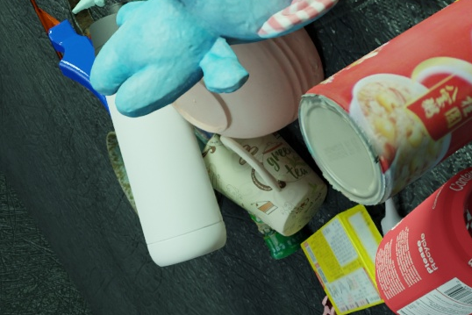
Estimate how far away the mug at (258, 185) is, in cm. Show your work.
Edges: (212, 136), (315, 213)
True size across the line of sight ≈ 11.4 cm
Size in pixels = √((315 - 212)² + (213 - 136)²) = 129 px
Focal length ≈ 810 px
Depth = focal length × true size / size in pixels = 810 × 11.4 / 129 = 71.6 cm
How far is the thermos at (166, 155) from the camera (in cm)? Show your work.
Edges: (116, 14), (190, 260)
True size across the line of sight ≈ 23.0 cm
Size in pixels = √((190 - 116)² + (260 - 14)²) = 257 px
Depth = focal length × true size / size in pixels = 810 × 23.0 / 257 = 72.5 cm
